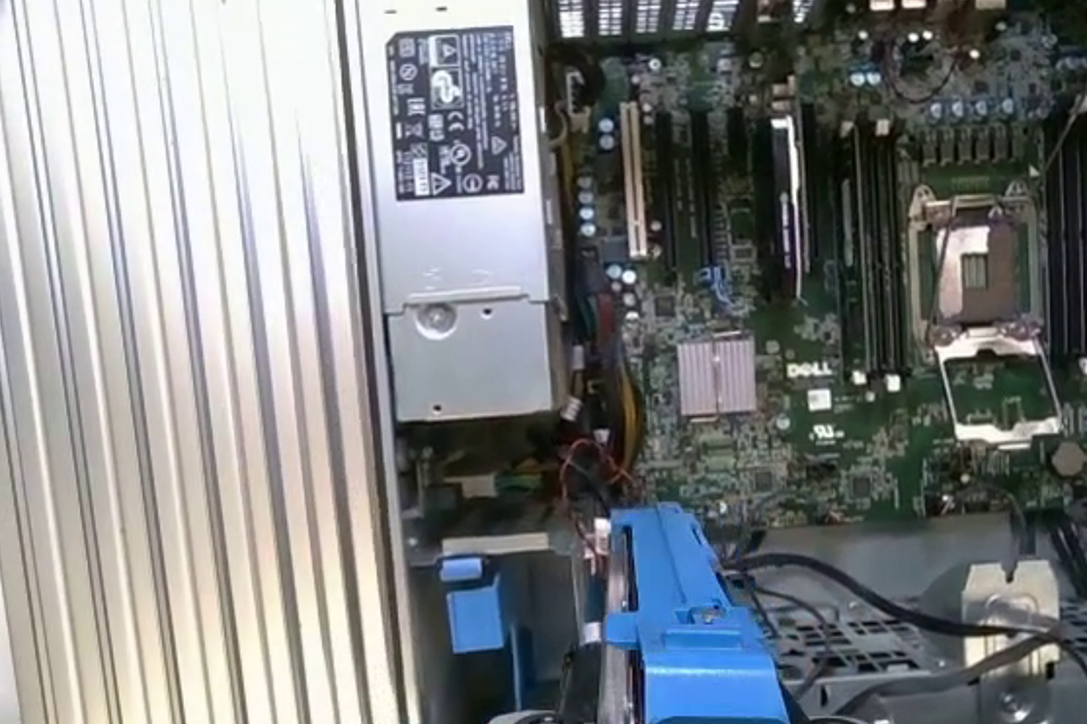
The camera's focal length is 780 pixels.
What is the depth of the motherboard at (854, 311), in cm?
45.4
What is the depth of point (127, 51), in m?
0.463
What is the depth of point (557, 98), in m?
0.407
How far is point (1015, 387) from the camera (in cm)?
45.7
